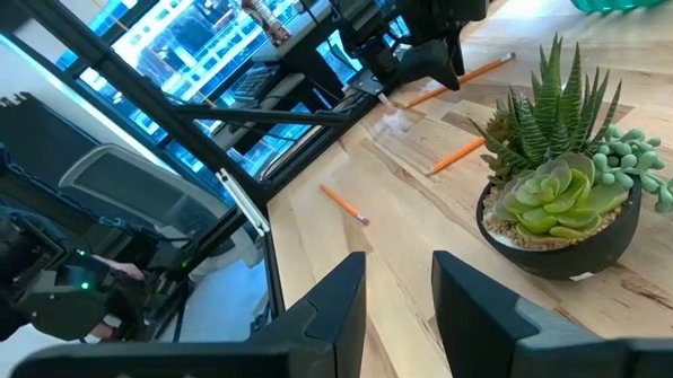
Query: Is the fingertip distance to the plant at (550, 201) shorter than 13 inches?
Result: yes
